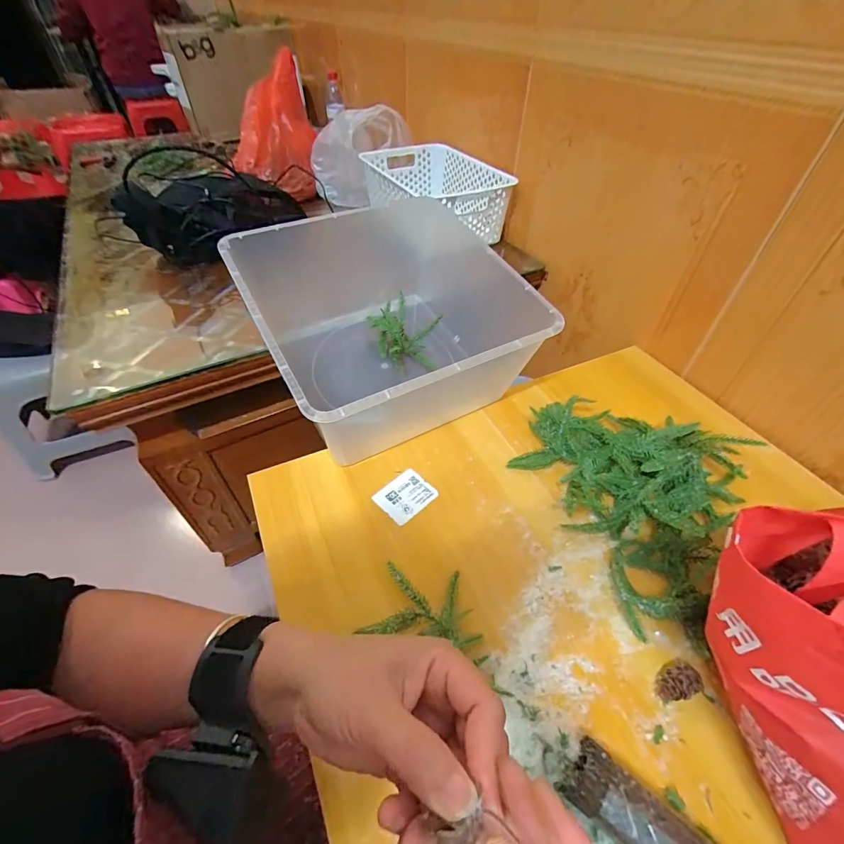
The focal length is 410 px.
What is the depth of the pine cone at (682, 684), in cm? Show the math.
Opposite edges: (654, 684), (704, 684)
True size ≈ 3.9 cm
Size in the image = 704 − 654 = 50 px
Distance = focal length × true size / size in the image = 410 × 3.9 / 50 = 32.0 cm
